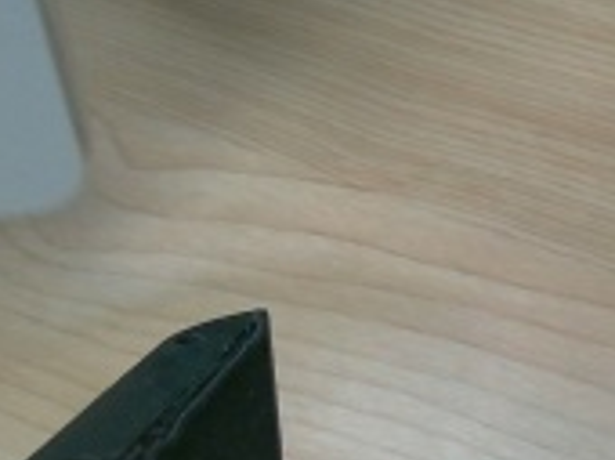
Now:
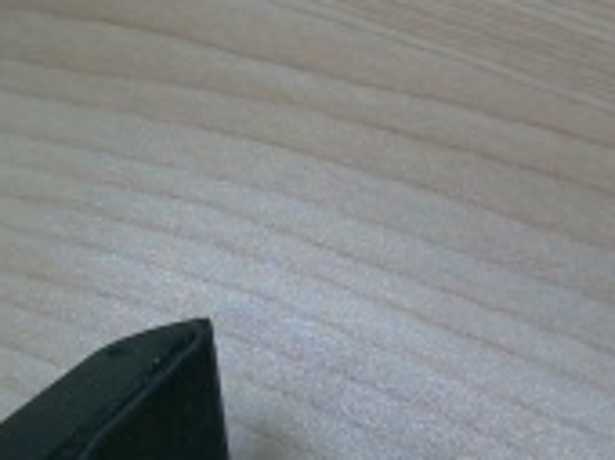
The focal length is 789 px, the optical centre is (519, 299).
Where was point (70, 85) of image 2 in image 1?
[288, 288]
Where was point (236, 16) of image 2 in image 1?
[414, 227]
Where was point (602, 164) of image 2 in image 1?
out of view
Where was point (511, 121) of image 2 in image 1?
out of view
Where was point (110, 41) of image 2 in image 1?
[316, 250]
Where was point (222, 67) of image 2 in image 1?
[406, 272]
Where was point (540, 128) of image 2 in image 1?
out of view
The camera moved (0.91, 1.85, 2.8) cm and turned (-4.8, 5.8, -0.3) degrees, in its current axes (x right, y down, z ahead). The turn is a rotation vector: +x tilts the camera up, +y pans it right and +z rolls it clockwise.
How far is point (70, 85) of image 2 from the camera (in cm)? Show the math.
In image 1: (288, 288)
Lens distortion: small
With the camera's turn undone = (288, 288) rotated by (4.8, -5.8, 0.3) degrees = (197, 219)
Disparity in y = 219 - 85 = 134 px
Pixels from centre = 219 - 299 = -80 px
Depth = (focal length * move down - pixels from centre * move ahead) / disparity = (789 * 1.85 - (-80) * 2.8) / 134 = (1459.65 - (-224)) / 134 = 1683.65 / 134 = 12.6 cm
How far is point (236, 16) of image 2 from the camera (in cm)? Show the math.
In image 1: (414, 227)
Lens distortion: small
With the camera's turn undone = (414, 227) rotated by (4.8, -5.8, 0.3) degrees = (330, 157)
Disparity in y = 157 - 16 = 141 px
Pixels from centre = 157 - 299 = -142 px
Depth = (focal length * move down - pixels from centre * move ahead) / disparity = (789 * 1.85 - (-142) * 2.8) / 141 = (1459.65 - (-397.6)) / 141 = 1857.25 / 141 = 13.2 cm
